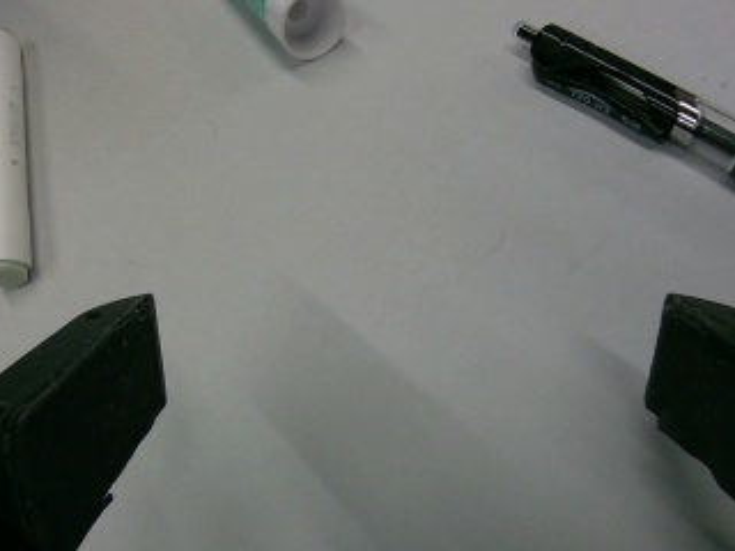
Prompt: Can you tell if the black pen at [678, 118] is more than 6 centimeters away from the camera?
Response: Yes.

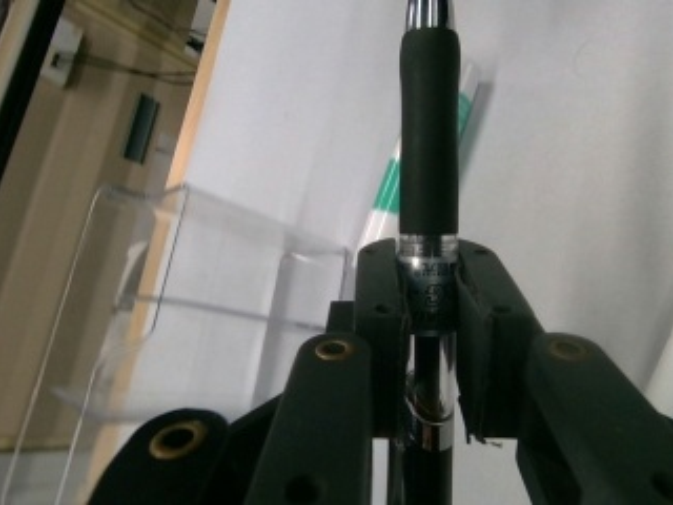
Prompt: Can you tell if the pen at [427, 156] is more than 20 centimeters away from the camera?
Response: No.

